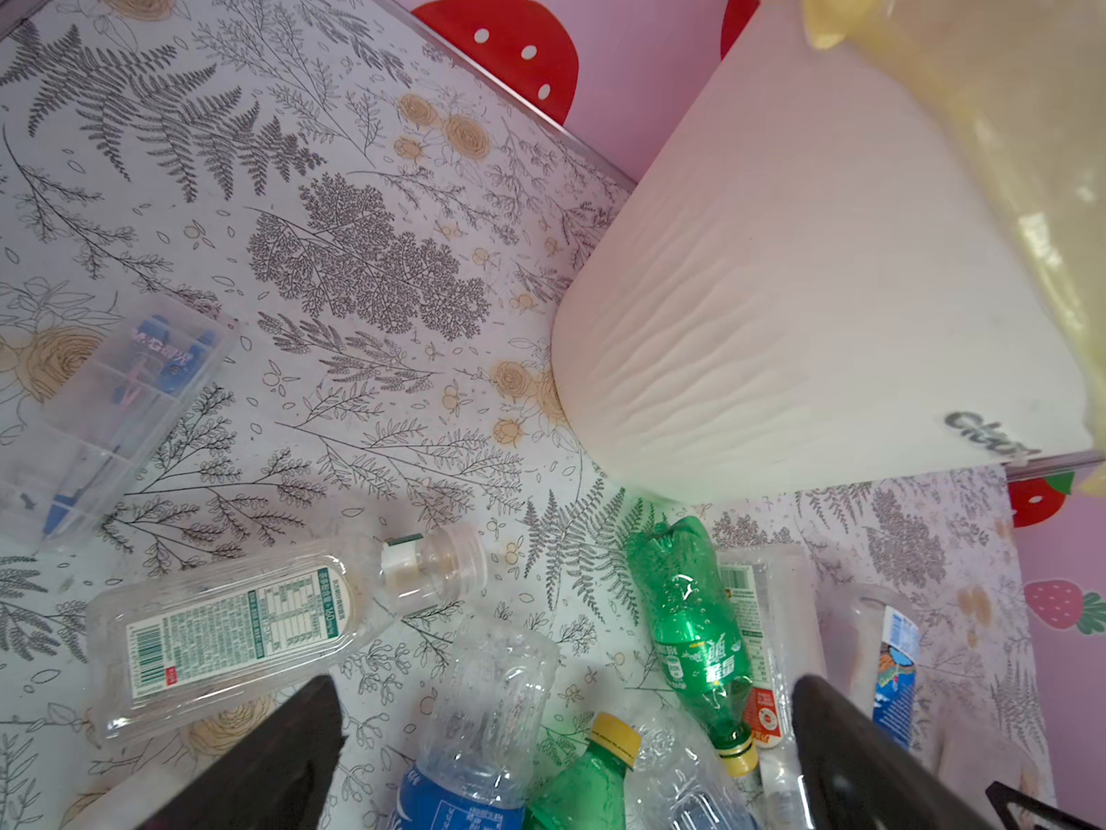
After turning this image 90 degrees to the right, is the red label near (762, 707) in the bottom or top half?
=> bottom
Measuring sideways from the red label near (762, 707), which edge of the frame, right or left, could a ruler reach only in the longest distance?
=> left
